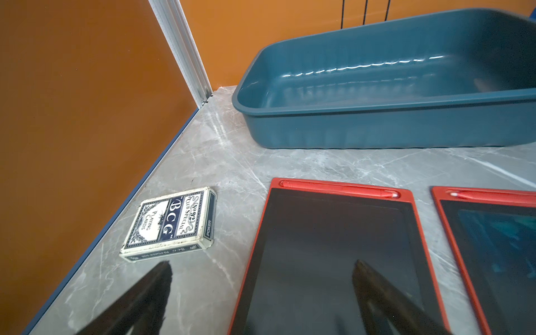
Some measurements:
Question: With depth held fixed, what translation aligns the gripper with the dark teal storage box at (377, 127)? Answer in a sentence.
Answer: Correction is 12.2 cm to the right and 3.1 cm up.

Question: Quick check: fingertips to the red-framed tablet at (333, 255), along the approach axis, how far? Tell me briefly.
Answer: 5.0 cm along the approach axis.

Question: In the approach direction, what's the distance between the fingertips and the dark teal storage box at (377, 127)? Tell me briefly.
Answer: Roughly 13.1 cm.

Question: Where's the red-framed tablet at (333, 255) relative to the claw, left or right? Tell me briefly.
Answer: Looks like right.

